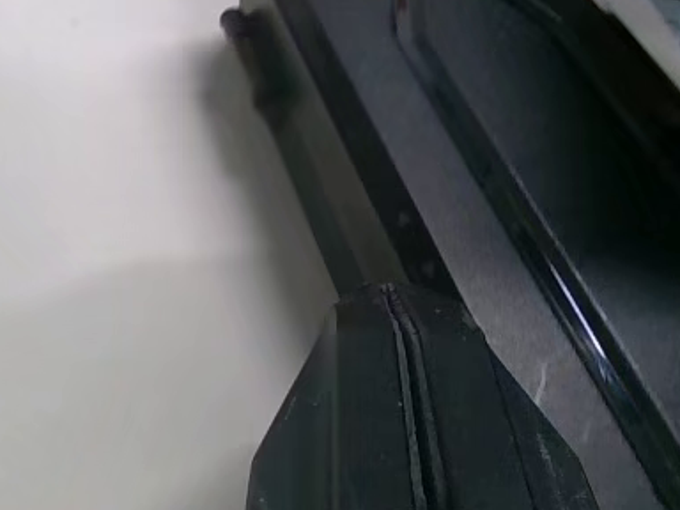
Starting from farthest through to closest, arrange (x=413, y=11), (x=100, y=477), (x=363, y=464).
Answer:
(x=413, y=11)
(x=100, y=477)
(x=363, y=464)

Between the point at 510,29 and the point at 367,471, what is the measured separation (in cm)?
11.0

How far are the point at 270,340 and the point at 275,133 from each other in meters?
0.047

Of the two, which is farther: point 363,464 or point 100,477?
point 100,477

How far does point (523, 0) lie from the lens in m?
0.150

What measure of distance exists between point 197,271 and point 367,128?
39 millimetres

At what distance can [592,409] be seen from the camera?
0.321 feet

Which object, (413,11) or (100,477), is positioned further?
(413,11)

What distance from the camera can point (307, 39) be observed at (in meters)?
0.132

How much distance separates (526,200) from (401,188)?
0.022 m

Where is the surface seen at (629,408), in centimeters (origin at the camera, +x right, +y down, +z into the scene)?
(4.1, 2.2, 9.9)

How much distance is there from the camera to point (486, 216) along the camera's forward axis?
114 mm

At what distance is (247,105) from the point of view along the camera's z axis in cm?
15.2

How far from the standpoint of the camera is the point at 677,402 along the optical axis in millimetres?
101

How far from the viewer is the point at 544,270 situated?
0.111m

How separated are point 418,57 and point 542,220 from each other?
40 millimetres

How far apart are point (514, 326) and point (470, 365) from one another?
0.033 meters

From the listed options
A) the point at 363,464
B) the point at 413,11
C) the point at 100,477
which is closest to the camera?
the point at 363,464

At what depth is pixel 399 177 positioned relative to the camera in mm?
116

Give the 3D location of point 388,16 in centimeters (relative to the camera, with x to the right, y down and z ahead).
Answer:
(1.0, -4.7, 13.8)

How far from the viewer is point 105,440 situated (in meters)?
0.104

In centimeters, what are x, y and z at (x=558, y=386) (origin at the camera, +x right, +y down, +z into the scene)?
(3.1, 1.9, 9.9)
